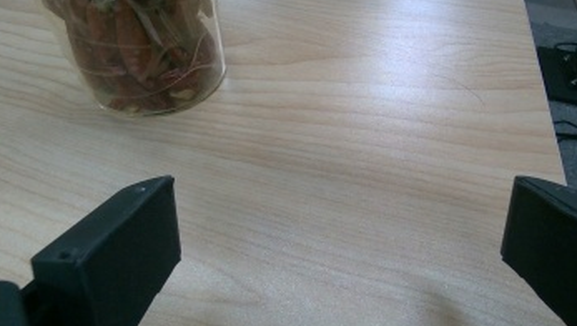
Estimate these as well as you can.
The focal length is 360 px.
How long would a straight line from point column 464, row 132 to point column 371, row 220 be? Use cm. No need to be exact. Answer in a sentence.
As the crow flies, point column 464, row 132 to point column 371, row 220 is 6 cm.
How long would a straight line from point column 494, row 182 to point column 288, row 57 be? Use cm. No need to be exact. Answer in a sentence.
As the crow flies, point column 494, row 182 to point column 288, row 57 is 11 cm.
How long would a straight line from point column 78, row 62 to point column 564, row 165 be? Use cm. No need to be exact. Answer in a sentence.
As the crow flies, point column 78, row 62 to point column 564, row 165 is 122 cm.
